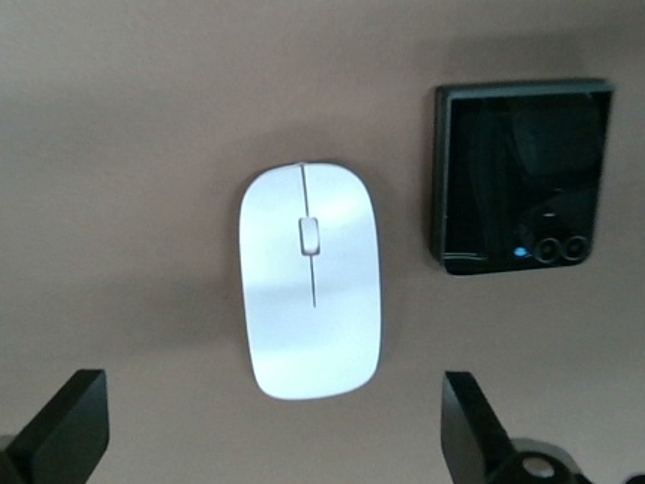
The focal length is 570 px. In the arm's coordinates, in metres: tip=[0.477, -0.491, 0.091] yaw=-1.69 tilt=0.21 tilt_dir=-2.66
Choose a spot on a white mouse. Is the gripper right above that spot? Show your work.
White mouse: pixel (310, 275)
Going straight down, the gripper lands at: (263, 291)
Gap right in the picture: about 0.019 m
Gap up in the picture: about 0.006 m
Picture right, in the arm's axes = (cos(yaw), sin(yaw)) = (cos(-1.69), sin(-1.69)) = (-0.119, -0.993)
Picture up, in the arm's axes = (-sin(yaw), cos(yaw)) = (0.993, -0.119)
Move = gap right * picture right + gap up * picture up = 0.019 * (-0.119, -0.993) + 0.006 * (0.993, -0.119) = (0.004, -0.020) m
Goal = tip + move = (0.477, -0.491) + (0.004, -0.020) = (0.481, -0.511) m
Length of the move = sqrt(0.004^2 + (-0.020)^2) = 0.02040 m
Lined up (within 0.02 m)? 0.02040 >= 0.02, so no
